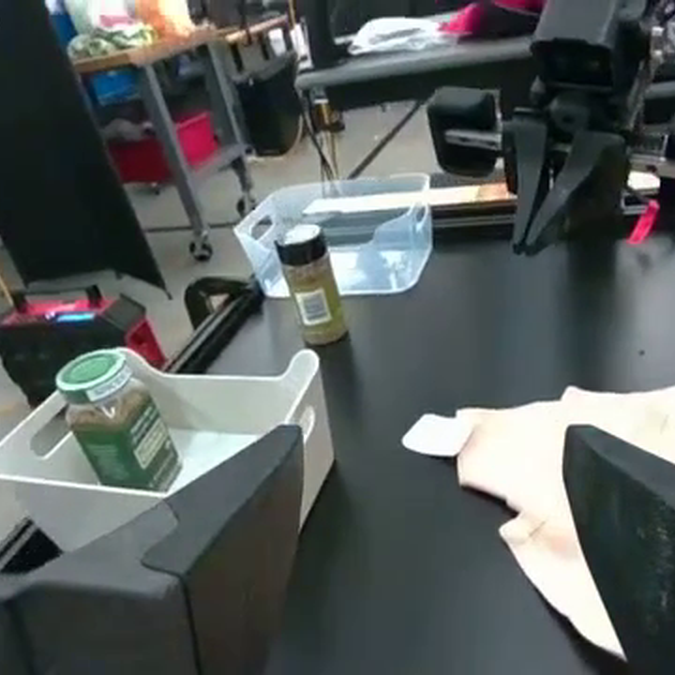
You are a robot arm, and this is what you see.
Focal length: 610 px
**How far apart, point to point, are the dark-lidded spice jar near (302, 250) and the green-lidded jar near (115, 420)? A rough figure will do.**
approx 21 centimetres

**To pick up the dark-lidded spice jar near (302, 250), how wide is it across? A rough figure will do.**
About 4 centimetres.

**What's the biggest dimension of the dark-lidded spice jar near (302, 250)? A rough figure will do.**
Around 11 centimetres, longest side.

